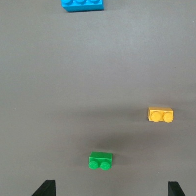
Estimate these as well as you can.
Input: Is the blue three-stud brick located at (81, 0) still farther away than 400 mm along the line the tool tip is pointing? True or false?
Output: False.
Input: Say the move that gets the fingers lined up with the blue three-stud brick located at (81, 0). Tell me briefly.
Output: Move the gripper 87 mm to the left and 291 mm up.
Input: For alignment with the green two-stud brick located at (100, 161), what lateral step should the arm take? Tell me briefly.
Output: I'd say 57 mm to the left.
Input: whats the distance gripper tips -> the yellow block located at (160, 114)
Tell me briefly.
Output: I'd put it at 350 mm.
